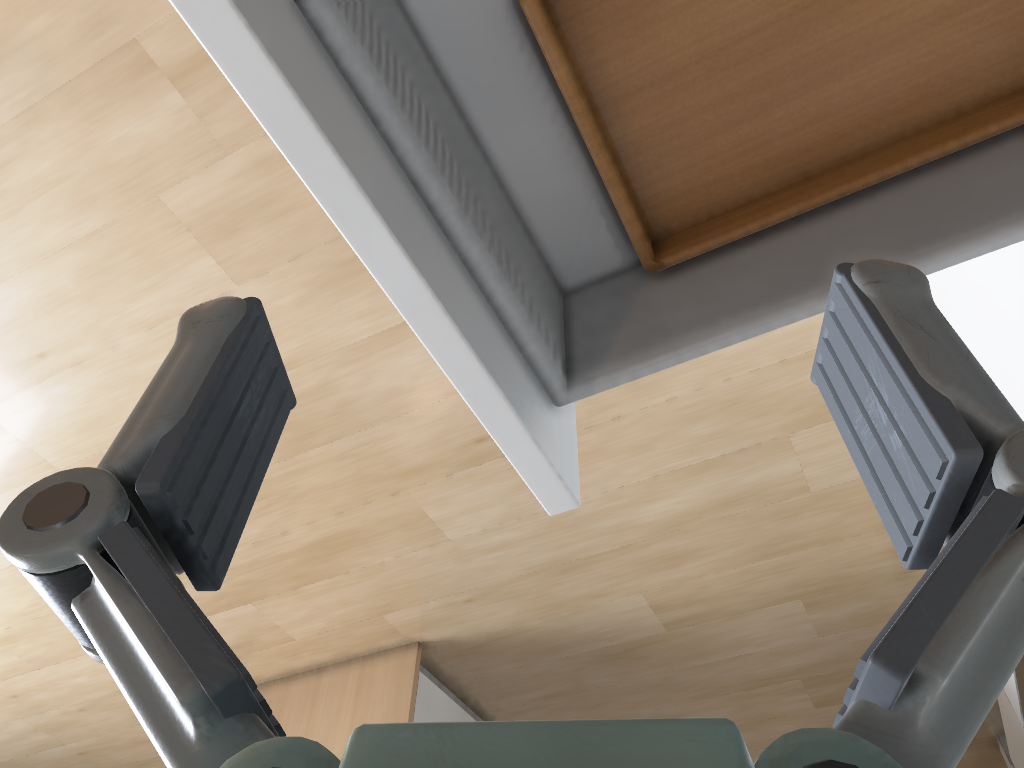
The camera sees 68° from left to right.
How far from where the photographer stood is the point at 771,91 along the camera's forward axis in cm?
37.1

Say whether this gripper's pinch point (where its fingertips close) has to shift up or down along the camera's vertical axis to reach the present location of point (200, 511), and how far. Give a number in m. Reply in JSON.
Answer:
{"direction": "down", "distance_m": 0.027}

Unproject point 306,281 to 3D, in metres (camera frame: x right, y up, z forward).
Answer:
(-0.354, 0.176, 1.305)

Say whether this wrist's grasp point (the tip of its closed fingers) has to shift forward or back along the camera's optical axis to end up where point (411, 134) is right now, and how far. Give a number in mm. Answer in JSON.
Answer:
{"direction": "forward", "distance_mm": 172}

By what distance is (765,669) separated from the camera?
209.4 cm

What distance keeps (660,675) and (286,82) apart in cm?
214.7

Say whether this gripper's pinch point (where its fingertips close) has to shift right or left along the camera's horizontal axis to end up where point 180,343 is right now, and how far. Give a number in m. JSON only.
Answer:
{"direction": "left", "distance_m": 0.059}

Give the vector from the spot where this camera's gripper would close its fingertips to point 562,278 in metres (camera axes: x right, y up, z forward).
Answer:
(0.024, 0.054, 0.315)

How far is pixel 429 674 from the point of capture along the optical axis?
84.43 inches

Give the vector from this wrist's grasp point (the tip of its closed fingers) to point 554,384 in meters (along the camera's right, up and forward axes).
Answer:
(0.016, -0.009, 0.253)

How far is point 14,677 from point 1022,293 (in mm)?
2638

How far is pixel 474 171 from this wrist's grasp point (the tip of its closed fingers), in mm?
258

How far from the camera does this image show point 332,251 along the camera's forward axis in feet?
4.15

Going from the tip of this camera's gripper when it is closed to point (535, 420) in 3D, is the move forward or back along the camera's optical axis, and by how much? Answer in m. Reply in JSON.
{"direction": "forward", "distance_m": 0.230}

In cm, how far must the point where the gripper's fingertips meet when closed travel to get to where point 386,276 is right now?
17.5

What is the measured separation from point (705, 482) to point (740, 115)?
4.301ft

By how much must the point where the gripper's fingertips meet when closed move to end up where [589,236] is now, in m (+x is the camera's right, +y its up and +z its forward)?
(0.038, 0.075, 0.296)

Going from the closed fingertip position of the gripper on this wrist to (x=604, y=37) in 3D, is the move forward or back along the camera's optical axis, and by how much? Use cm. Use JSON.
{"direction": "forward", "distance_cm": 22.1}

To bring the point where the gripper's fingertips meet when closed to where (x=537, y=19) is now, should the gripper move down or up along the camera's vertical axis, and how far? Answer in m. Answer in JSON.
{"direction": "up", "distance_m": 0.150}

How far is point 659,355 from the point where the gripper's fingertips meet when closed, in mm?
251
